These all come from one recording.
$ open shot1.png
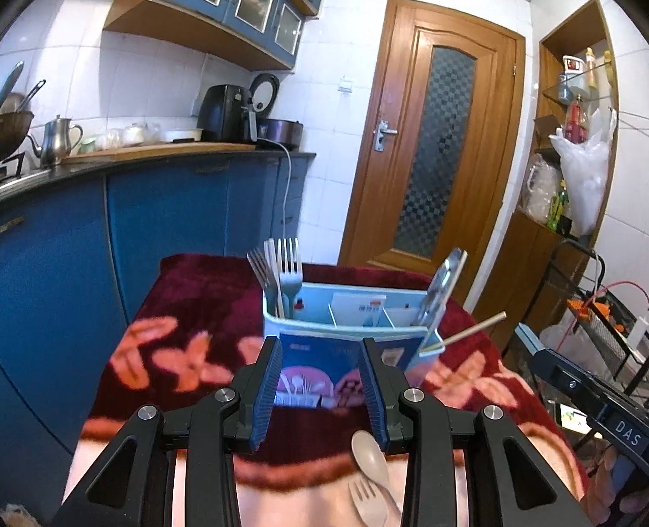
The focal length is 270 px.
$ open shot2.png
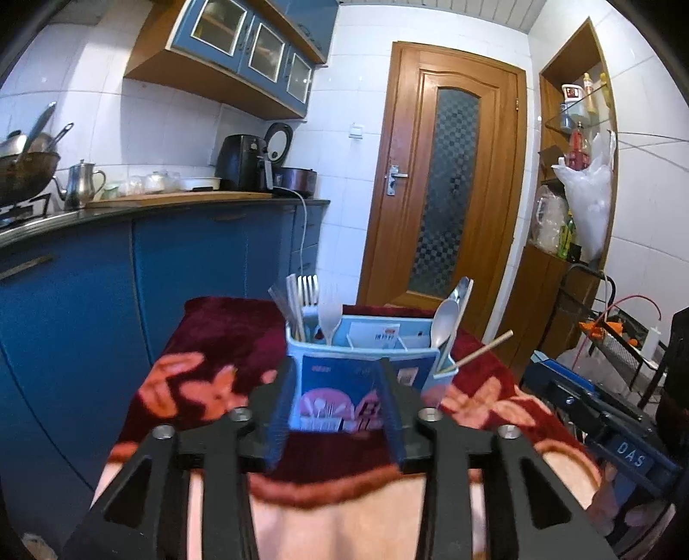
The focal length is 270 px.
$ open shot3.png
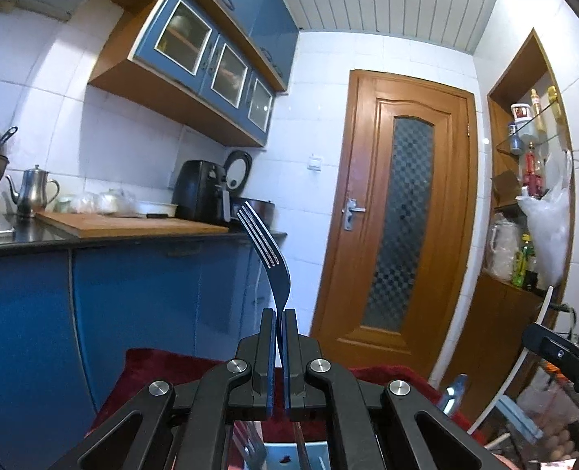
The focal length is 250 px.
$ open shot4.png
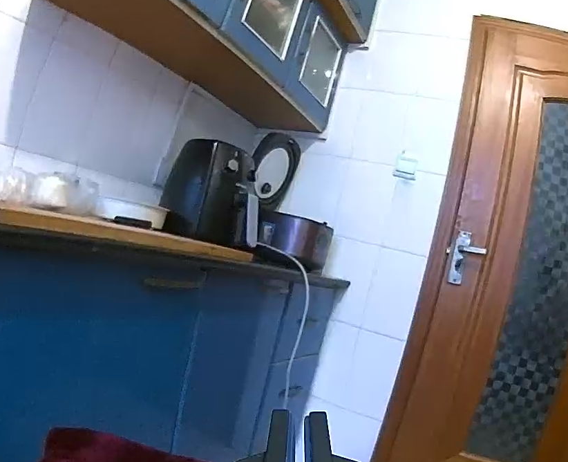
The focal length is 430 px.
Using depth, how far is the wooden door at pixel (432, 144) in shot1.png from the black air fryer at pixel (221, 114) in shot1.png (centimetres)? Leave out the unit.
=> 107.7
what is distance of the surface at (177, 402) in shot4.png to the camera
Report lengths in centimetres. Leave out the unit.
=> 79.2
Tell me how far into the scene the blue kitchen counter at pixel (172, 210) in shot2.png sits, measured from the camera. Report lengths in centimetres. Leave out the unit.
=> 54.0
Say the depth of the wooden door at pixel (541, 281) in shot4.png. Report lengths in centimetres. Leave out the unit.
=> 120.4
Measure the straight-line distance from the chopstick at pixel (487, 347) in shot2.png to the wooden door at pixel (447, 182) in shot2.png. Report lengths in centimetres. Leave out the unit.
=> 133.9
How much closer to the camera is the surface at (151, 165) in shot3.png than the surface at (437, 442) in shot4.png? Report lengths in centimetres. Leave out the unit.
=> 17.1
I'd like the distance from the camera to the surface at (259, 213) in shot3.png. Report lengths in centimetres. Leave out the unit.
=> 134.9
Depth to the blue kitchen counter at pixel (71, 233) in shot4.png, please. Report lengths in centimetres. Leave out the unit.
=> 50.1
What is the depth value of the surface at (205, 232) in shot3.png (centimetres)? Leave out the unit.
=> 78.5
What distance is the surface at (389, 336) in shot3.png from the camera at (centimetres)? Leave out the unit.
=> 134.4
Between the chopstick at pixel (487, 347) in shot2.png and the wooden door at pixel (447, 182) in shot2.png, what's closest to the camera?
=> chopstick
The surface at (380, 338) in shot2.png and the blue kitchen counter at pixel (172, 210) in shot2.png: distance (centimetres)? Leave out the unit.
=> 57.7
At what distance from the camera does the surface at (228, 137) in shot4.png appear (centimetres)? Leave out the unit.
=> 158.0
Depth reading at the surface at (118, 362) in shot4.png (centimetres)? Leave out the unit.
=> 63.5
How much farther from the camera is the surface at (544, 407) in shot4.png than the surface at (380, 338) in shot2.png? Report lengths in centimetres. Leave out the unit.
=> 82.5
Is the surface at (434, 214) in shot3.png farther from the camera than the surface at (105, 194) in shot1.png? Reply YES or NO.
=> YES
